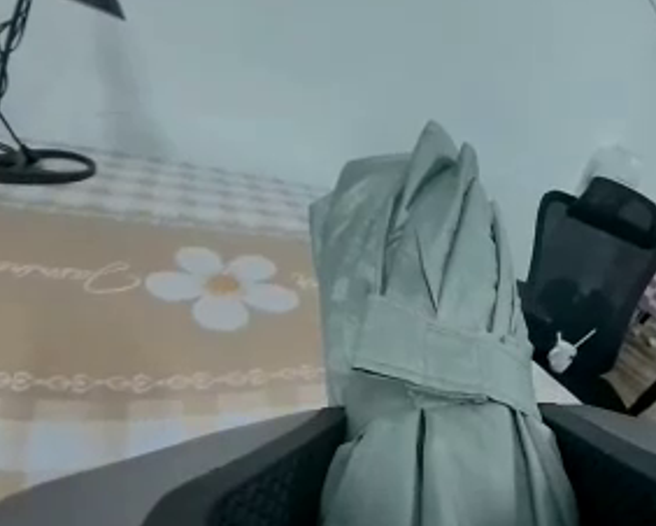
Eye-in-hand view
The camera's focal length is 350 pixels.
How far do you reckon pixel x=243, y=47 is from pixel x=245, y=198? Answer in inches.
14.3
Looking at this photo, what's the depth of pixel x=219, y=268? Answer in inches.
18.1
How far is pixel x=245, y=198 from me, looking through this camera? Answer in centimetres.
69.4
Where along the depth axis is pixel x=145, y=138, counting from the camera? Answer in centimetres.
78.0
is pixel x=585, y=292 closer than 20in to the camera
No.
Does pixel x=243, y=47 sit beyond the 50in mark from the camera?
No.
